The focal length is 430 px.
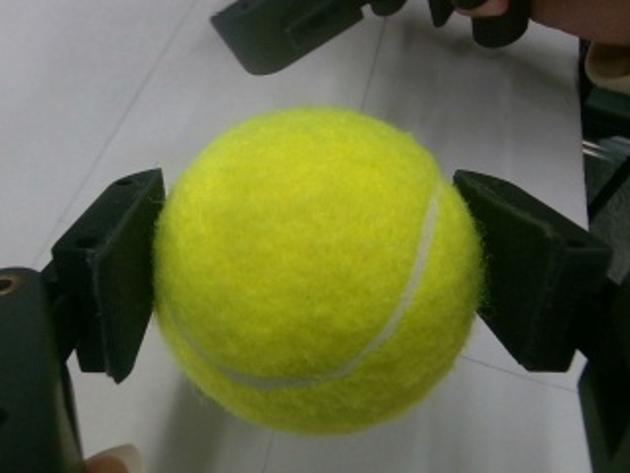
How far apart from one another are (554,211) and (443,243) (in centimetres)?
2.6

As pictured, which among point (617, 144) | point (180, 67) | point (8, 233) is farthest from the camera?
point (617, 144)

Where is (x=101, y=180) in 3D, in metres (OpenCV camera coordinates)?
(-0.080, -0.021, 0.154)

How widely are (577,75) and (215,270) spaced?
251 mm

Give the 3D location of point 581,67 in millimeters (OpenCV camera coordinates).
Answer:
(146, -93, 246)

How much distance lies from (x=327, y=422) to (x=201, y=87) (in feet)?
0.503

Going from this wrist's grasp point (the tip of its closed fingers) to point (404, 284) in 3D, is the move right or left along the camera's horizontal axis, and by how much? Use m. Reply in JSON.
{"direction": "right", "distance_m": 0.020}

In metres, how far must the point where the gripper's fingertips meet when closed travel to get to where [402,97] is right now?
0.127

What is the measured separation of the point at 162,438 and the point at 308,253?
0.086 meters

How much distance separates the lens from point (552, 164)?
8.26 inches

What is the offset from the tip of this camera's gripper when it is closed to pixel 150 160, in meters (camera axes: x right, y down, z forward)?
(-0.060, -0.025, 0.055)

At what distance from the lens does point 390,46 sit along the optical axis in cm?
22.3

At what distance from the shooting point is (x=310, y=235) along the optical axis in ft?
0.249

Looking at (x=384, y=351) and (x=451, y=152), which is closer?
(x=384, y=351)

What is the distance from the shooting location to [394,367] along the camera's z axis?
0.078 metres

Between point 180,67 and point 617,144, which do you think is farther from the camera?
point 617,144

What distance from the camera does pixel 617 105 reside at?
0.589 meters

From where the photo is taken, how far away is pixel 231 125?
0.587 ft

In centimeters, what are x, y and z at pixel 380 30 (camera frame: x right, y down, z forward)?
(3.4, -10.8, 22.8)

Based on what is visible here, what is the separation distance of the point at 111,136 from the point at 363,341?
0.138 m

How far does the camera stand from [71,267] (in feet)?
0.232

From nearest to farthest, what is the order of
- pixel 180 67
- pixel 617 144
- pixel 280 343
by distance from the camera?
1. pixel 280 343
2. pixel 180 67
3. pixel 617 144

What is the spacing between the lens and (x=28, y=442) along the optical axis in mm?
45

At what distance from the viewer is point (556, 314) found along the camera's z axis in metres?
0.083

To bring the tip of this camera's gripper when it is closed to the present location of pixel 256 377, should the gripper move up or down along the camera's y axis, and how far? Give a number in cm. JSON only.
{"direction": "down", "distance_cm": 3.0}

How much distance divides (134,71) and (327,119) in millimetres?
131

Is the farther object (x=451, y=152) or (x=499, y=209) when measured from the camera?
(x=451, y=152)
